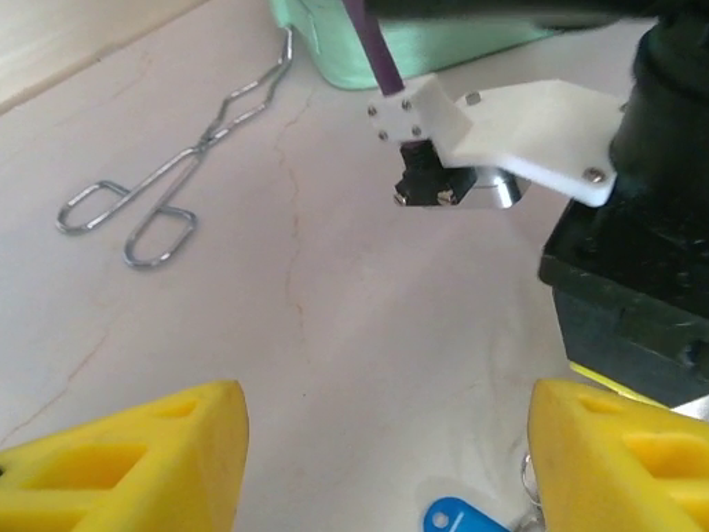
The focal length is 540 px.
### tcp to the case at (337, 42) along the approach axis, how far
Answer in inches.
13.0 in

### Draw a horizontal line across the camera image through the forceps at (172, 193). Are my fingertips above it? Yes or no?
No

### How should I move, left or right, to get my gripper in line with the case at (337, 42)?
Left

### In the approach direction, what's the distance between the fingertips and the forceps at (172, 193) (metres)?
0.259 m

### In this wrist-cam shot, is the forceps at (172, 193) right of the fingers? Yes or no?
No

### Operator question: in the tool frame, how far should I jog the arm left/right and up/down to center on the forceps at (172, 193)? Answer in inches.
5.5 in left / 3.0 in down

